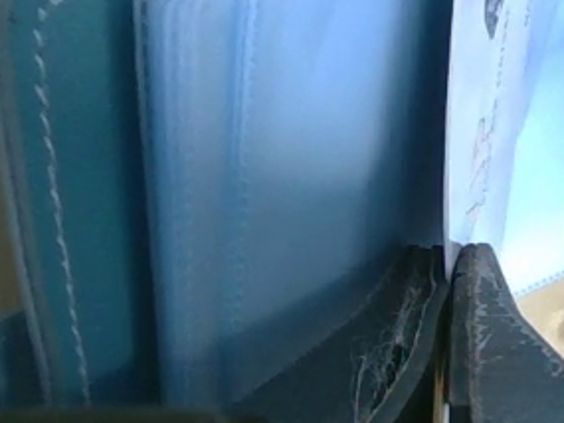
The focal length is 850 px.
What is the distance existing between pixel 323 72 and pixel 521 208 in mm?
84

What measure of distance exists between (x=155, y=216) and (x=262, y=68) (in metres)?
0.021

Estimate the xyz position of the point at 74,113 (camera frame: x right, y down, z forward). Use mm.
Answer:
(-21, -10, 94)

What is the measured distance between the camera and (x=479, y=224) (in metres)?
0.147

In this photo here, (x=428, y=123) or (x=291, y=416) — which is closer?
(x=291, y=416)

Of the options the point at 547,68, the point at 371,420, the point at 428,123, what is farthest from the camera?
the point at 547,68

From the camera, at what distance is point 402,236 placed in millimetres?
133

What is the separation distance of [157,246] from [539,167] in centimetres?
9.7

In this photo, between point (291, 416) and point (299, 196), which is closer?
point (291, 416)

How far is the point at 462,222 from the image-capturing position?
13.6cm

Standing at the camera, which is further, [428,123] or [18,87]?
[428,123]

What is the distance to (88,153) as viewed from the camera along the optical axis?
9.8cm

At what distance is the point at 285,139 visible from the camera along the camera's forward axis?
109mm

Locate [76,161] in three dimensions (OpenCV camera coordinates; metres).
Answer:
(-0.021, -0.006, 0.097)

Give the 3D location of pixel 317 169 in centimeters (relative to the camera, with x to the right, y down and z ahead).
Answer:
(0.5, -0.6, 11.5)

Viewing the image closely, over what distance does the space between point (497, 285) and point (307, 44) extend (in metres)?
0.042

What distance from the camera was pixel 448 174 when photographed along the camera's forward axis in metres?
0.124

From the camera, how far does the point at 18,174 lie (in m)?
0.096

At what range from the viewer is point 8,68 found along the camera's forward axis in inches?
3.54

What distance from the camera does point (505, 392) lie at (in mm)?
81

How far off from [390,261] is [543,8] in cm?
6.0

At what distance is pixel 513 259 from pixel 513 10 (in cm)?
6.4

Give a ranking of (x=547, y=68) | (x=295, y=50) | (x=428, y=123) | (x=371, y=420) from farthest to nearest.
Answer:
1. (x=547, y=68)
2. (x=428, y=123)
3. (x=295, y=50)
4. (x=371, y=420)
